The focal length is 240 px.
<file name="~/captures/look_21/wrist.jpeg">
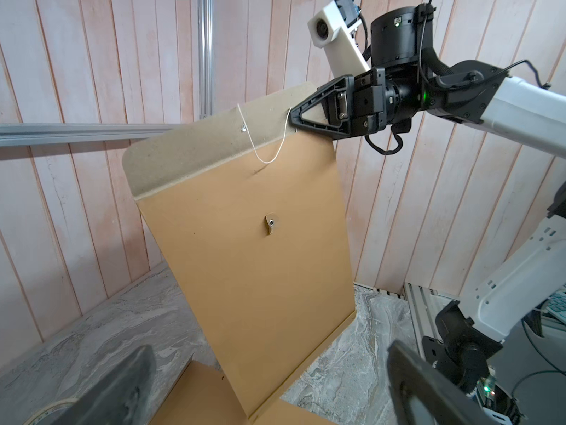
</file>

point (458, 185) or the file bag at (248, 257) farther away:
point (458, 185)
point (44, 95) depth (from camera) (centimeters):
41
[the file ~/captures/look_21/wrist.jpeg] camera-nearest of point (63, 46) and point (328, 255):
point (328, 255)
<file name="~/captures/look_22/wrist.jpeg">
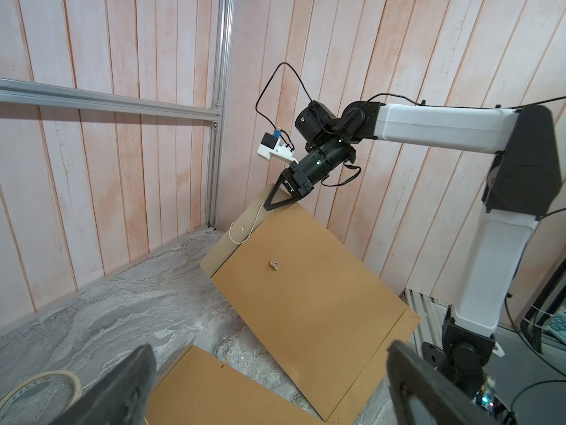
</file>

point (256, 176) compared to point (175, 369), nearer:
point (175, 369)
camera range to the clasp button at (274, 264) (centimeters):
47
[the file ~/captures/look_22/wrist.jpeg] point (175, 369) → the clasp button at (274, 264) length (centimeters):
24
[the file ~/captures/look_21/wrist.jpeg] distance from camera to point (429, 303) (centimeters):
69
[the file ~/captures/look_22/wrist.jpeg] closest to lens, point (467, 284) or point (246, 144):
point (467, 284)
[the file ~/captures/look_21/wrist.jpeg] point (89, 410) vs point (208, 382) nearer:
point (89, 410)
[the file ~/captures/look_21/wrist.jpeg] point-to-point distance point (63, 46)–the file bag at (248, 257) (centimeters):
54
